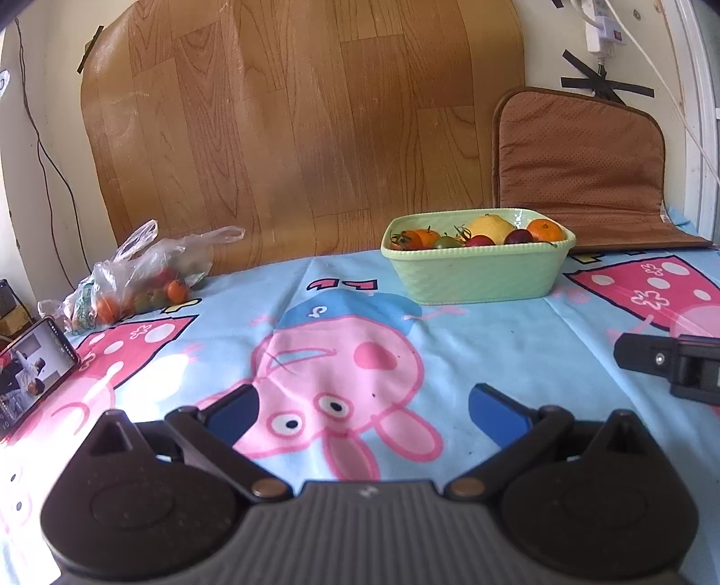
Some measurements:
Seen from the camera, of the surface at column 172, row 336 and the surface at column 180, row 138 the further one is the surface at column 180, row 138.
The surface at column 537, row 417 has a depth from the camera of 90 millimeters.
Between the surface at column 234, row 415 and the surface at column 610, row 324, the one that comes first in depth is the surface at column 234, row 415.
Ranking the surface at column 103, row 177 and the surface at column 294, row 444 by depth, the farther comes out as the surface at column 103, row 177.
The Euclidean distance from the surface at column 537, row 417 to the surface at column 180, row 138 measures 581 millimeters.
